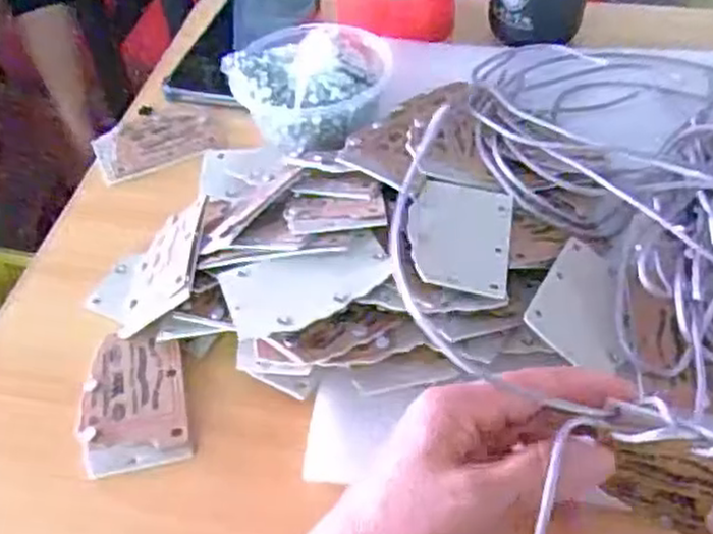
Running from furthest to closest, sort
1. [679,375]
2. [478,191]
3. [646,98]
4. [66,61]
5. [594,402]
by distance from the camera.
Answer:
[66,61] > [646,98] > [478,191] > [679,375] > [594,402]

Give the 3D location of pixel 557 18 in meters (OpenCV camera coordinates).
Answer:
(0.156, -0.193, 0.589)

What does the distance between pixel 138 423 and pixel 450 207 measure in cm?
20.4

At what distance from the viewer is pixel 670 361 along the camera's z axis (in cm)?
38.2

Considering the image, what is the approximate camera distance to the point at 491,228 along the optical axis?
416mm

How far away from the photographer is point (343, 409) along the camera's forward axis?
376mm

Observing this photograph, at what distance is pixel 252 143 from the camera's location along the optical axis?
536mm

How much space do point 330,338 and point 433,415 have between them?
0.307ft

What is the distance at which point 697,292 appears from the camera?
39.0 cm

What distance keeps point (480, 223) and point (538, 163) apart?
0.231 ft

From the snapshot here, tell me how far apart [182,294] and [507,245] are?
0.175 metres

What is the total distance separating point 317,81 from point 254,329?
201mm

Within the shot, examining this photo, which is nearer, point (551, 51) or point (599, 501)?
point (599, 501)

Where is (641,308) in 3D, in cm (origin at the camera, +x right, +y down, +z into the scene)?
(15.1, 2.2, 40.1)

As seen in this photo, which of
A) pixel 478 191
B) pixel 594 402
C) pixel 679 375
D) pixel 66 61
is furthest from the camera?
pixel 66 61

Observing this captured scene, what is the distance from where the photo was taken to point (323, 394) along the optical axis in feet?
1.263

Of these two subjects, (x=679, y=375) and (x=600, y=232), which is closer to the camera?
(x=679, y=375)

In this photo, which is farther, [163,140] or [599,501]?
[163,140]

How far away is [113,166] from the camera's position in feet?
1.733

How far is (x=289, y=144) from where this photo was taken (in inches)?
20.08

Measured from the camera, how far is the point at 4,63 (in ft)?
4.508

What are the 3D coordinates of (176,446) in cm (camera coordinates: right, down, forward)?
(-9.1, 9.1, 38.1)

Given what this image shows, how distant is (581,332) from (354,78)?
0.757ft
